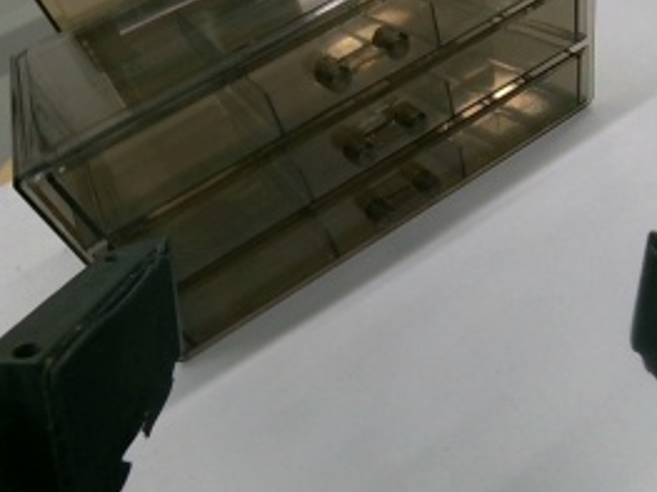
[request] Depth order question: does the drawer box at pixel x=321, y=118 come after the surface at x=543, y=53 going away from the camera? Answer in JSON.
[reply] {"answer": false}
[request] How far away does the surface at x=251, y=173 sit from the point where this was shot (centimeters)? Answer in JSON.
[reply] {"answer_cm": 20.0}
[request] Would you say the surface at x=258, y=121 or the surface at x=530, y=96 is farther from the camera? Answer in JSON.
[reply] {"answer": "surface at x=530, y=96"}
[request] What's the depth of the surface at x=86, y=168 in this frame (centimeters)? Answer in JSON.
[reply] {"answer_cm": 17.3}
